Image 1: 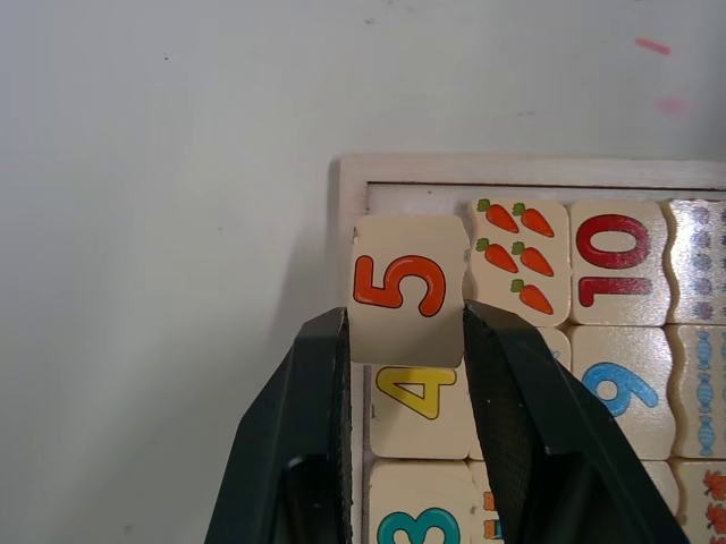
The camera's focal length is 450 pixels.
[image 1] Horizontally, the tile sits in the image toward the right.
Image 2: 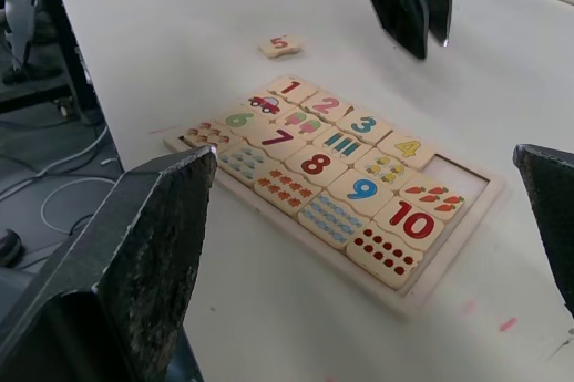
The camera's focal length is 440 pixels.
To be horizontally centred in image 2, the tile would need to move left.
